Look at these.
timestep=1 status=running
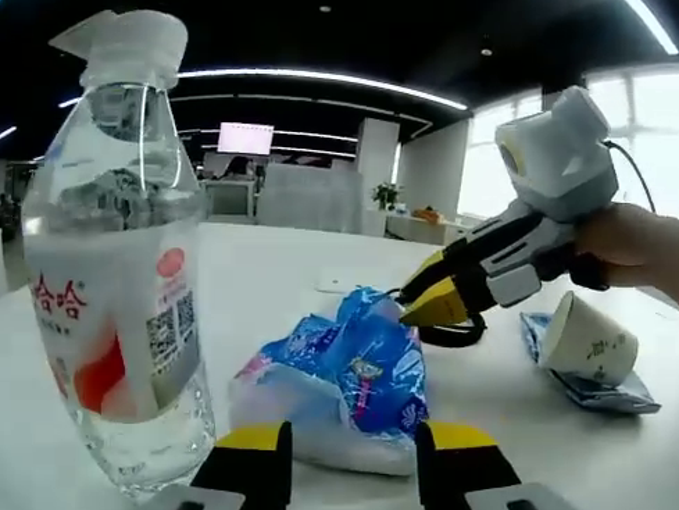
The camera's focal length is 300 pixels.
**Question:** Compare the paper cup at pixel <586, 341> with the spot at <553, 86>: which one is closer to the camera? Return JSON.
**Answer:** {"estimate": "paper cup at pixel <586, 341>"}

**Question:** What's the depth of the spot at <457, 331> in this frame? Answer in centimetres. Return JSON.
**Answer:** {"estimate_cm": 27.5}

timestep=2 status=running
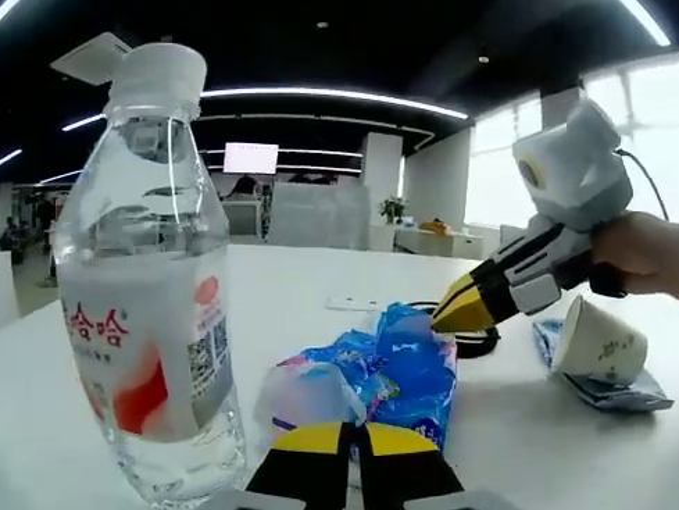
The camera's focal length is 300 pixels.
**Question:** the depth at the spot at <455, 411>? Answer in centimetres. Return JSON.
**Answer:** {"estimate_cm": 17.6}

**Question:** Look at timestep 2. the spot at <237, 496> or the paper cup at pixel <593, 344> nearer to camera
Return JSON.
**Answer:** {"estimate": "spot at <237, 496>"}

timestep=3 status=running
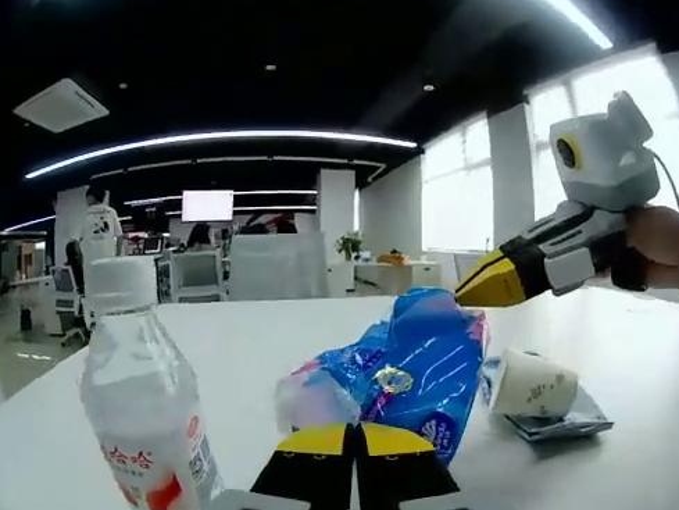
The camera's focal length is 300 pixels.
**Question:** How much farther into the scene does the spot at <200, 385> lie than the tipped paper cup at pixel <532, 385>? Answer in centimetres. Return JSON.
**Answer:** {"estimate_cm": 13.6}

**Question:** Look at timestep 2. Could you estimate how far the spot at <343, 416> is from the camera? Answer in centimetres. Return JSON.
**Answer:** {"estimate_cm": 10.9}

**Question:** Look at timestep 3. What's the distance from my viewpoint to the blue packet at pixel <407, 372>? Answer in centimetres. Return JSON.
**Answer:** {"estimate_cm": 13.1}

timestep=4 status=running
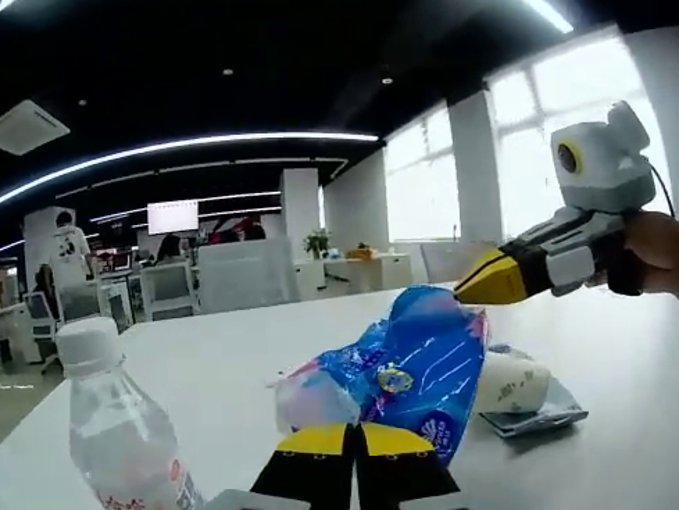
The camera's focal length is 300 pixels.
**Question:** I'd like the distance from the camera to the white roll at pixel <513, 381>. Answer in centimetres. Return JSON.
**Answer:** {"estimate_cm": 22.5}

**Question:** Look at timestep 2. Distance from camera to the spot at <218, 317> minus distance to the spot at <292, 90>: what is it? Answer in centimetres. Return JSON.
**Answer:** {"estimate_cm": -365.0}

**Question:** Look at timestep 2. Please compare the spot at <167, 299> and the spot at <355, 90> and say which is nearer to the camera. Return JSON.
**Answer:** {"estimate": "spot at <167, 299>"}

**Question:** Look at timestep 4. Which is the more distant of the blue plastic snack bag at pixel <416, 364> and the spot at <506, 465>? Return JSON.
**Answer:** {"estimate": "spot at <506, 465>"}

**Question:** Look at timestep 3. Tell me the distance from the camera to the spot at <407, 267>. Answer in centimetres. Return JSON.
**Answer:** {"estimate_cm": 345.9}

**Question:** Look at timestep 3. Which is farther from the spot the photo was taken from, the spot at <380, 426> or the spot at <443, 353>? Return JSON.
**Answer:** {"estimate": "spot at <443, 353>"}

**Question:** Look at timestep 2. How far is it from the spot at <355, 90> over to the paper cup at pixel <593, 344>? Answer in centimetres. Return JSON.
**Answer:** {"estimate_cm": 458.0}

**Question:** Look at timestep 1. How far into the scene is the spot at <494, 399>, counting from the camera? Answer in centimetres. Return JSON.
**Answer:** {"estimate_cm": 17.9}

